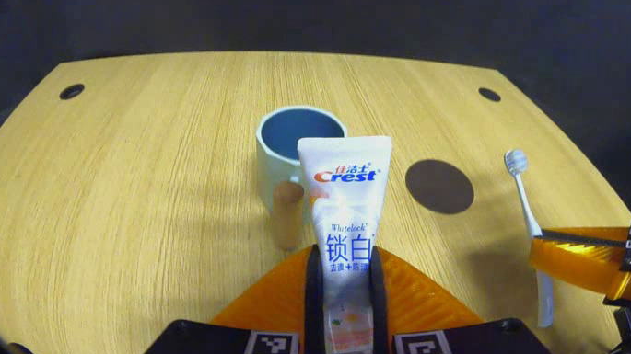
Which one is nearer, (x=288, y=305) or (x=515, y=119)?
(x=288, y=305)

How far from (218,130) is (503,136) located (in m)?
0.476

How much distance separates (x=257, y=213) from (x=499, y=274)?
0.287m

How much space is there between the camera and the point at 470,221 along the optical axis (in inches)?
12.81

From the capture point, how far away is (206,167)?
13.57 inches

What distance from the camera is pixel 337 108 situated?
1.458 ft

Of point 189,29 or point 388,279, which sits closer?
point 388,279

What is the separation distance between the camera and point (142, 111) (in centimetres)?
39.9

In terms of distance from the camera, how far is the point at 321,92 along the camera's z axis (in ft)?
1.549

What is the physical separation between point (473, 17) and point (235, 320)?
26.90 inches

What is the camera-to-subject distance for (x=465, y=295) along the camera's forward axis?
10.26 inches

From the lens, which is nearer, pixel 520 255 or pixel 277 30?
pixel 520 255

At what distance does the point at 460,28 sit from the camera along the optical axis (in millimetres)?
499

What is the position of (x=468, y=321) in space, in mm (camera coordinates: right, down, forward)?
(51, 61, 82)

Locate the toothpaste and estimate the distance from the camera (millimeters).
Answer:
(345, 203), 134 millimeters

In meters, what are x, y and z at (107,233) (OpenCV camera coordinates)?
(-0.233, 0.081, 0.265)

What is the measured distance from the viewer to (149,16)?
426 millimetres

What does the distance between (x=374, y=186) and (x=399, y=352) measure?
0.083 m
